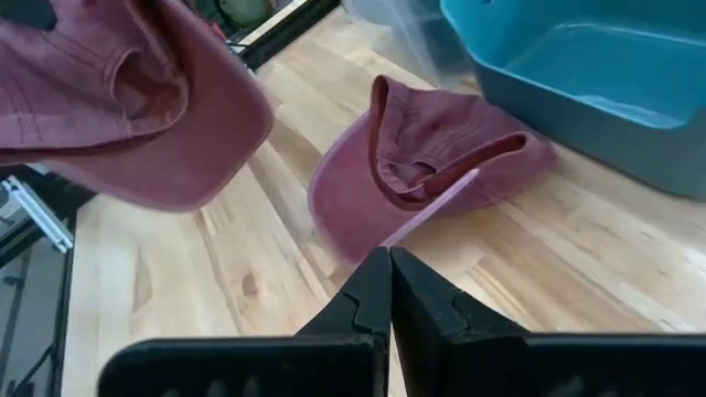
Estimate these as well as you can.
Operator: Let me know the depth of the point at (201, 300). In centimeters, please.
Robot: 39.6 centimeters
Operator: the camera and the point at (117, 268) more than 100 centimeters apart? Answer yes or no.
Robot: no
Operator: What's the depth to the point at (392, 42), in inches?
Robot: 18.2 inches
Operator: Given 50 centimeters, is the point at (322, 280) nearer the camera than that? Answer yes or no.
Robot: yes
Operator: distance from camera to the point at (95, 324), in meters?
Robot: 0.449 meters
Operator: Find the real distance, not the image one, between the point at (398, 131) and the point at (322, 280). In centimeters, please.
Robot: 17.1 centimeters
